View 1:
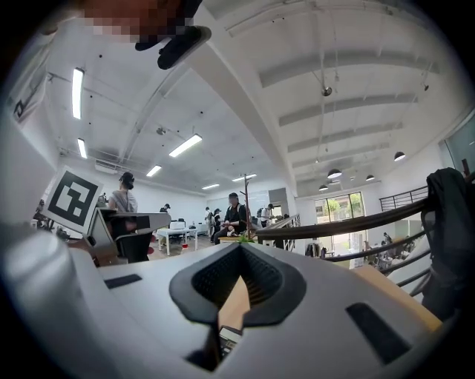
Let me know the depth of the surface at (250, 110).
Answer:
1.04 m
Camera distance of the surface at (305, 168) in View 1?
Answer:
5.87 m
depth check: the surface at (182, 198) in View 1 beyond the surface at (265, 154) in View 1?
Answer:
yes
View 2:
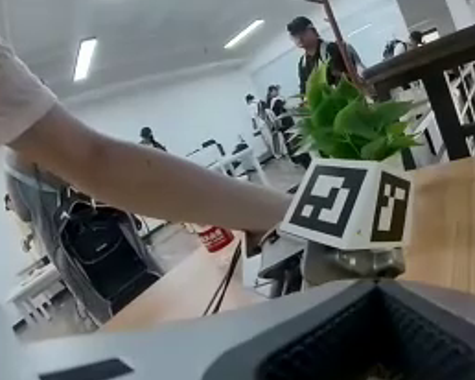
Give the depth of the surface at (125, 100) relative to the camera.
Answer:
6.45 m
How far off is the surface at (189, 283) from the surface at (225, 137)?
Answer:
6.83 m
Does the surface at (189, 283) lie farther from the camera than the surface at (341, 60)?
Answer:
no
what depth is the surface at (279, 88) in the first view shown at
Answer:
2.09 m
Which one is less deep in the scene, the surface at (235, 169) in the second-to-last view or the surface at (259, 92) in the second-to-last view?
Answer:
the surface at (259, 92) in the second-to-last view
